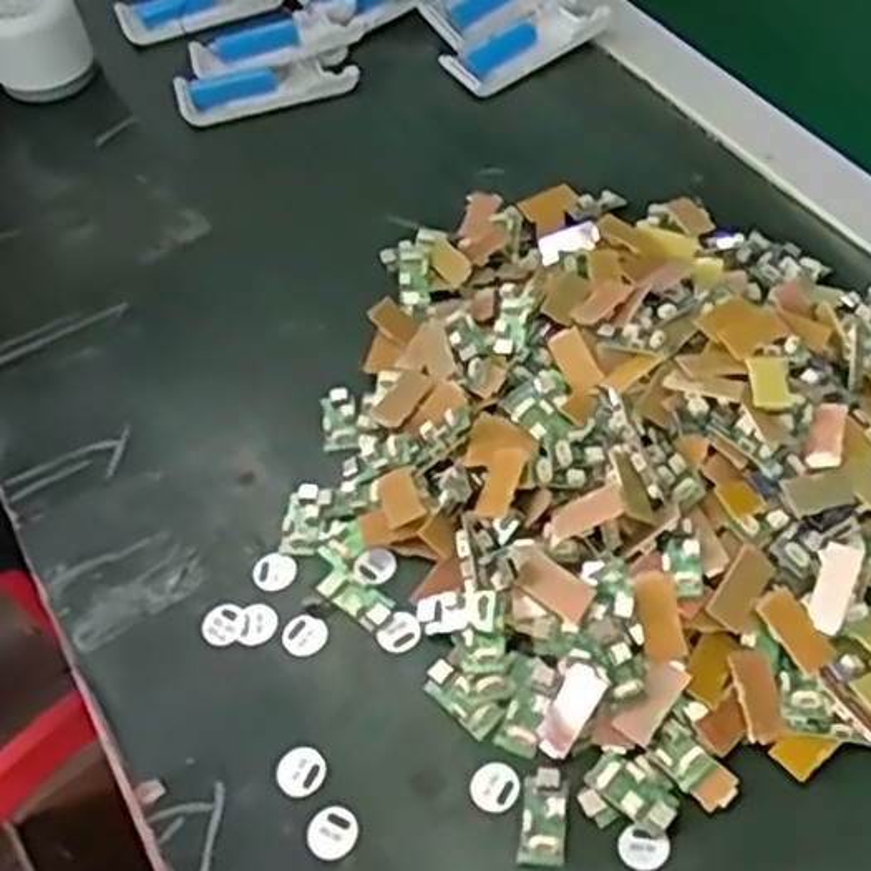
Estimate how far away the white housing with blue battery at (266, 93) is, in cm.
62.3
